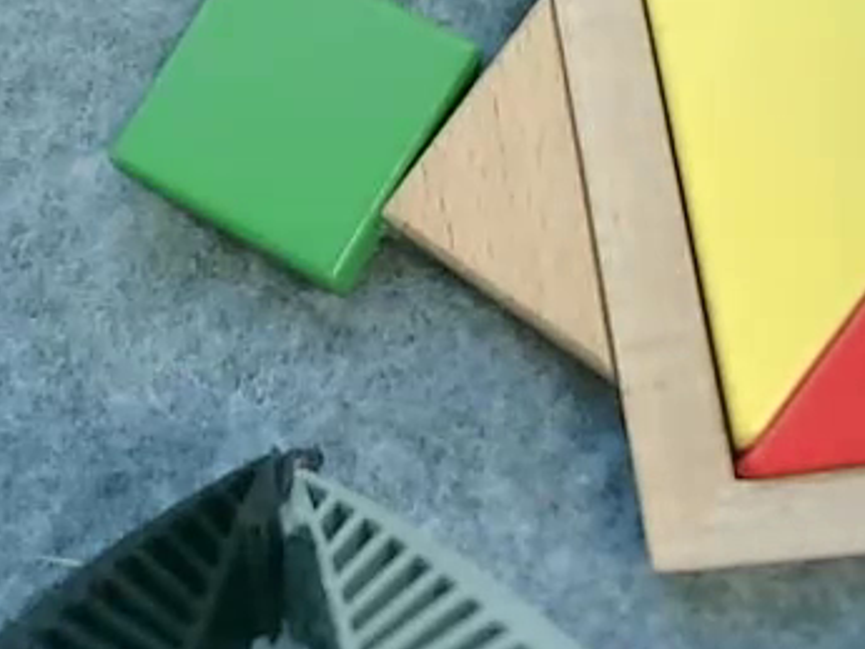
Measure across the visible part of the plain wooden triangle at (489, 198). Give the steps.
Actual size ~ 2.4 cm
Opposite edges: (384, 216), (582, 183)
Size in pixels = sqrt((582 - 384)**2 + (216 - 183)**2) = 201 px
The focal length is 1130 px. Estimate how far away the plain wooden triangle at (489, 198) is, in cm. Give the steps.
Distance from the camera = focal length * actual size / size in pixels = 1130 * 2.4 / 201 = 13.5 cm
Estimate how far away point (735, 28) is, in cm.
13.2
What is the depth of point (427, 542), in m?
0.109
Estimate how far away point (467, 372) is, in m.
0.145
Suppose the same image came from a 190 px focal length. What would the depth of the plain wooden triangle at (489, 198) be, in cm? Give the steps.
Distance from the camera = focal length * actual size / size in pixels = 190 * 2.4 / 201 = 2.3 cm
